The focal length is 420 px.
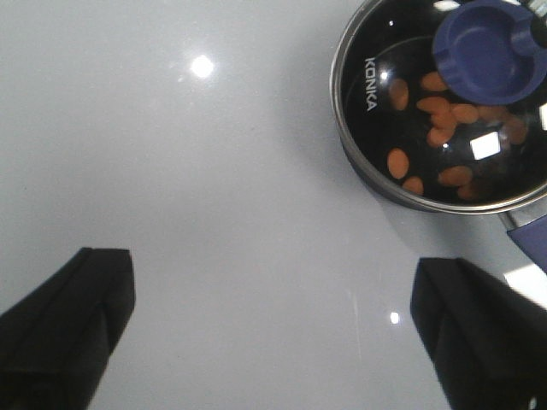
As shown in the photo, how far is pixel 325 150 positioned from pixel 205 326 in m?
0.188

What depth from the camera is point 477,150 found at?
34.7cm

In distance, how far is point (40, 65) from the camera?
419 millimetres

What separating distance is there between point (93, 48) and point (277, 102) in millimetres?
190

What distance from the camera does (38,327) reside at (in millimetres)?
81

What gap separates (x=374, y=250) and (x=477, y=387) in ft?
0.956

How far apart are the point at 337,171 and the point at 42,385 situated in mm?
318

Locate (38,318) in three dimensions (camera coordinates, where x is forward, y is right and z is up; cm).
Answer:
(8.4, -4.6, -2.6)

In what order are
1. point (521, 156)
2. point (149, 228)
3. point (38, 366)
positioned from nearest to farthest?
point (38, 366) → point (521, 156) → point (149, 228)

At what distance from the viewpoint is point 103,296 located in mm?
91

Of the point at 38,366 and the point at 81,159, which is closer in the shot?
the point at 38,366

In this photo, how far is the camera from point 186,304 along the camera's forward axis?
0.376 metres

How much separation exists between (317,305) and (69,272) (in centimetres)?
28.9

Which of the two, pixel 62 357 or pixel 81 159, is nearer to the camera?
pixel 62 357

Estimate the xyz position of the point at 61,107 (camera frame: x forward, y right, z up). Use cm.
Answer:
(41.1, -20.6, 7.8)

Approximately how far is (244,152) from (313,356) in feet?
0.614

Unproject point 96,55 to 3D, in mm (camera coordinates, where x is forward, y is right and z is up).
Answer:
(413, -173, 128)

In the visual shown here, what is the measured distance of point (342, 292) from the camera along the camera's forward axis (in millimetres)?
361

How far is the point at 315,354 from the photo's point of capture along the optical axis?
0.358 meters

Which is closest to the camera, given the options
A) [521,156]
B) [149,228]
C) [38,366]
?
[38,366]

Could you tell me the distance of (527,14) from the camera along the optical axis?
0.229m

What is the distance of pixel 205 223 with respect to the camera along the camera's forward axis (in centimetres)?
38.2

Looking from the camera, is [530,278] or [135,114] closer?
[530,278]
